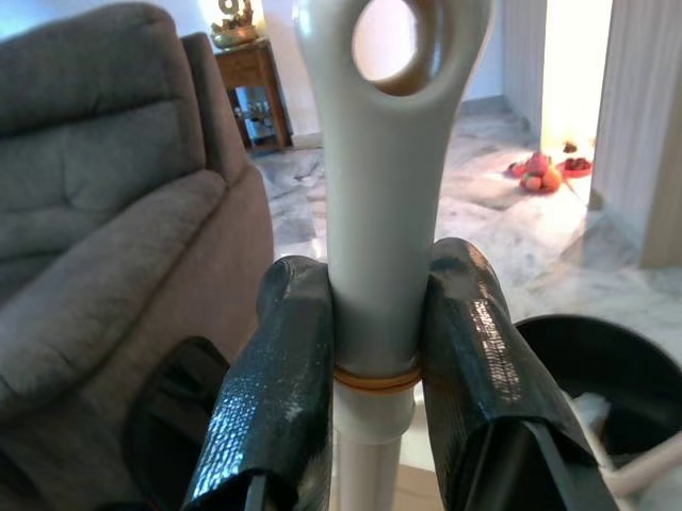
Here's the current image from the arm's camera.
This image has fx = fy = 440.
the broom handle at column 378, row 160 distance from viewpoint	6.7 centimetres
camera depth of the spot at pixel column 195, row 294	91.6 centimetres
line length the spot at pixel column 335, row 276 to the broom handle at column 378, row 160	2.5 centimetres
